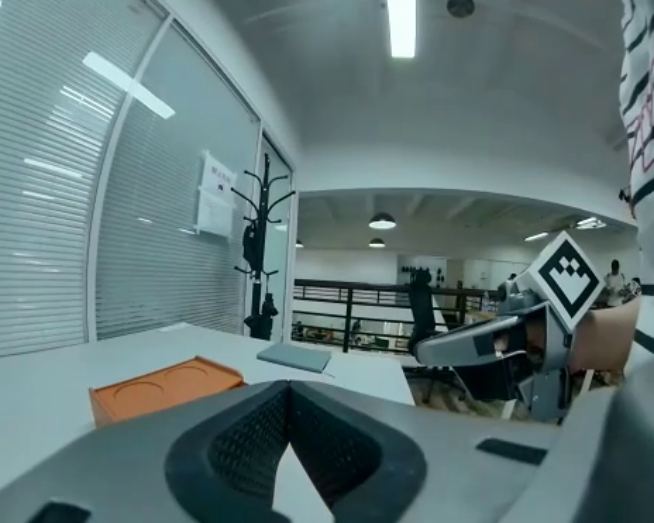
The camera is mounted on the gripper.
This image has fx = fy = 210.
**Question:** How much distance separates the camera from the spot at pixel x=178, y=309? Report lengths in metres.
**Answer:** 0.894 m

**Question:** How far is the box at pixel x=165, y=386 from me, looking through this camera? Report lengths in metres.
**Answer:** 0.271 m

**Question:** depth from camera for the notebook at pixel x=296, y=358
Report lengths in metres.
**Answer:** 0.642 m

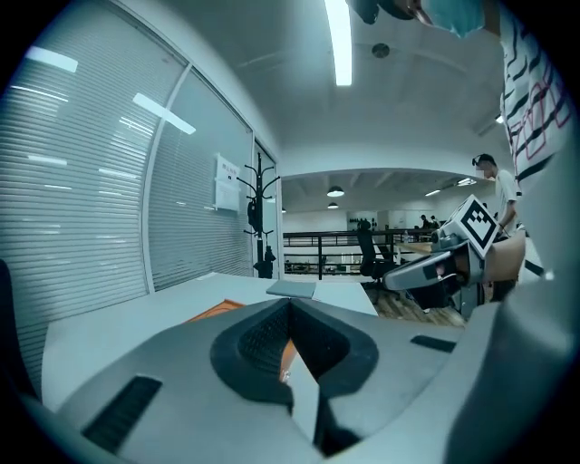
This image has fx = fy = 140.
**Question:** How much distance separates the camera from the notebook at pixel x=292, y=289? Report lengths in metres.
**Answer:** 0.638 m

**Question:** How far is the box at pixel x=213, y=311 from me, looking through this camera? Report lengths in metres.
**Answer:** 0.345 m

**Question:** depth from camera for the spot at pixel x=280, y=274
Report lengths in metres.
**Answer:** 2.513 m

